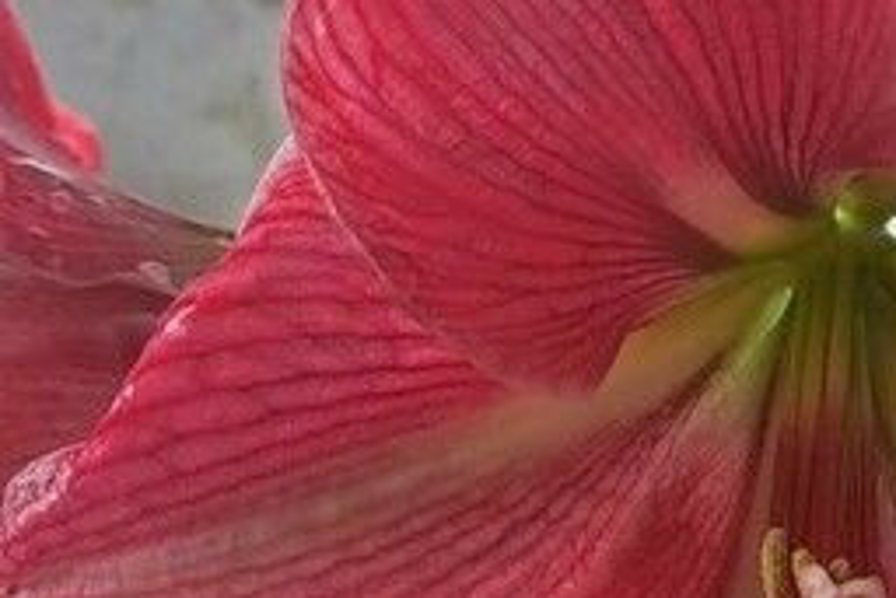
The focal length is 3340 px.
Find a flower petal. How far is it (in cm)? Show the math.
Position in the image: (320, 512)
Edges: (5, 575), (663, 435)
Size in the image = √((663 - 5)² + (575 - 435)²) = 673 px
Real size ≈ 6.9 cm
Distance from the camera = focal length × real size / size in the image = 3340 × 6.9 / 673 = 34.2 cm
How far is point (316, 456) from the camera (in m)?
0.34
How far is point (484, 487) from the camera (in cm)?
35.0
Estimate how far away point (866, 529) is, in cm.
36.5
